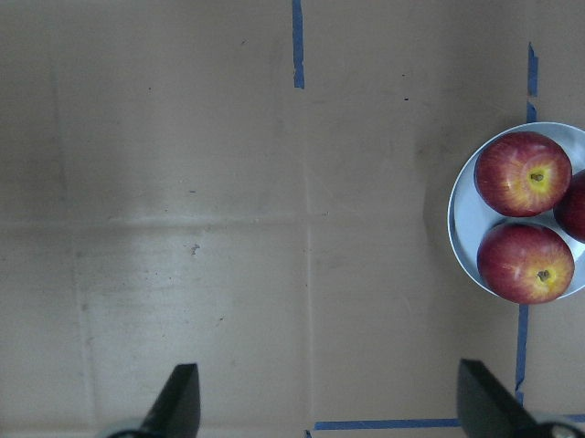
Input: Locate a plate and estimate the distance from the camera (centimetres).
Output: [462, 229], 43.9 cm
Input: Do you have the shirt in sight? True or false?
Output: false
Input: What's the depth to pixel [26, 101]?
Output: about 43.2 cm
